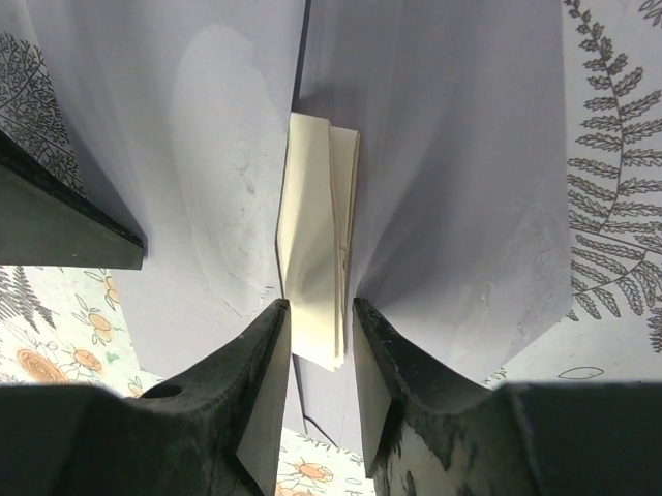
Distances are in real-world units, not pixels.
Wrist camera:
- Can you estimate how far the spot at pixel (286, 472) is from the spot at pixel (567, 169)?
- The distance is about 21.3cm.
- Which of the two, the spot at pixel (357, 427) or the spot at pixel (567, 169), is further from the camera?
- Farther: the spot at pixel (357, 427)
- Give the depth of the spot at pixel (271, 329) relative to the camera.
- 11.2cm or so.
